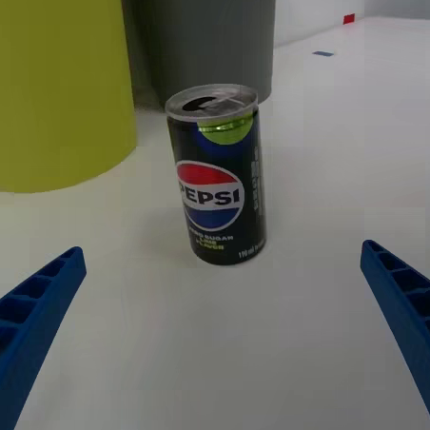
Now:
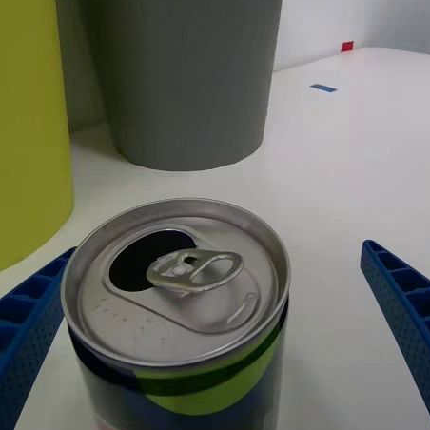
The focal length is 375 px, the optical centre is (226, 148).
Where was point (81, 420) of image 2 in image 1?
[163, 225]
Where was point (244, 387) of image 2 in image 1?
[237, 138]
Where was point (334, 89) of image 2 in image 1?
[333, 54]
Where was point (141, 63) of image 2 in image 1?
[178, 37]
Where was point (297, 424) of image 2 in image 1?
[280, 220]
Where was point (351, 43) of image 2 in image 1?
[352, 15]
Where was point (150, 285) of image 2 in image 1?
[200, 108]
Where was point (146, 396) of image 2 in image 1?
[201, 132]
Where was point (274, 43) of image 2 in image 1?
[272, 17]
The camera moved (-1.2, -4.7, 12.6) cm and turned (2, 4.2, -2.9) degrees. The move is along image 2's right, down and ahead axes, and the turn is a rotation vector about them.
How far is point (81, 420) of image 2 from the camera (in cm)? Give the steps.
Match in image 1: (163, 225)
Lens distortion: small
Corrected for the turn = (163, 225) rotated by (-2, -4.2, 2.9) degrees = (129, 236)
Disparity in y = 236 - 420 = -184 px
Pixels from centre = 236 - 148 = 88 px
Depth = (focal length · move down - pixels from centre · move ahead) / disparity = (375 · (-4.7) - 88 · 12.6) / (-184) = (-1762.5 - 1108.8) / (-184) = -2871.3 / (-184) = 15.6 cm
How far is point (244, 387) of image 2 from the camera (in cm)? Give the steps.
Match in image 1: (237, 138)
Lens distortion: small
Corrected for the turn = (237, 138) rotated by (-2, -4.2, 2.9) degrees = (210, 151)
Disparity in y = 151 - 387 = -236 px
Pixels from centre = 151 - 148 = 3 px
Depth = (focal length · move down - pixels from centre · move ahead) / disparity = (375 · (-4.7) - 3 · 12.6) / (-236) = (-1762.5 - 37.8) / (-236) = -1800.3 / (-236) = 7.6 cm
